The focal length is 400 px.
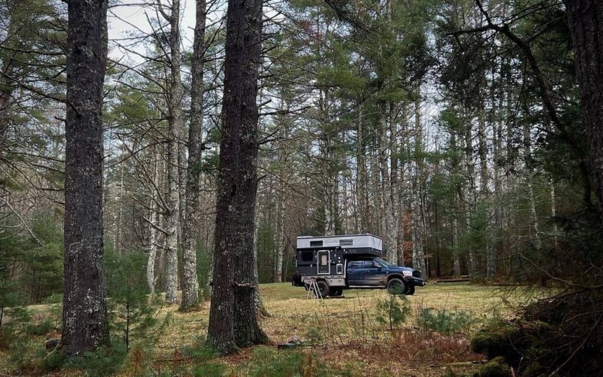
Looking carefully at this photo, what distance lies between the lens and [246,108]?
5.35 meters

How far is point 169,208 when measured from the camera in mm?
11586

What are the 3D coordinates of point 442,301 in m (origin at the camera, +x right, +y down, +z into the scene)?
(3.64, 2.92, 10.30)

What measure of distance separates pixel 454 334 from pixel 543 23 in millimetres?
3929

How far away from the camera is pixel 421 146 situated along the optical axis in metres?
22.3

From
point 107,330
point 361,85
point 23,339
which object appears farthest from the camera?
point 361,85

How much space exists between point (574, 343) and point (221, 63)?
11138mm

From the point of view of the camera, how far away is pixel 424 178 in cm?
2891

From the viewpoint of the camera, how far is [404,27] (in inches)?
609

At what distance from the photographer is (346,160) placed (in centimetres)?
2156

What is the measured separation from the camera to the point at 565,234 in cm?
426

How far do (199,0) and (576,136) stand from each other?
34.1 feet

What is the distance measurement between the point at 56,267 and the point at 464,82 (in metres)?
18.4

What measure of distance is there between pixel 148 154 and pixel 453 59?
2313 cm

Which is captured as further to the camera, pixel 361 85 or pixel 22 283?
pixel 22 283

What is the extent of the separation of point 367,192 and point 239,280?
77.9 feet

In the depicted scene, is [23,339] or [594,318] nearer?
[594,318]

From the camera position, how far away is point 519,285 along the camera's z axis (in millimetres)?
3650

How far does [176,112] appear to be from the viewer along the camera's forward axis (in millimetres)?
12031

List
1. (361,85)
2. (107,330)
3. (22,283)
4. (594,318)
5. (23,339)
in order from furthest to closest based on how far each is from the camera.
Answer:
(22,283)
(361,85)
(23,339)
(107,330)
(594,318)

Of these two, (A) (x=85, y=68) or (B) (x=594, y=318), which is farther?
(A) (x=85, y=68)

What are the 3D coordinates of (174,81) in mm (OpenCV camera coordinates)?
(-3739, -3149, 11758)

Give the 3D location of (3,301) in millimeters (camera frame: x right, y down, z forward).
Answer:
(-4455, 1684, 5961)
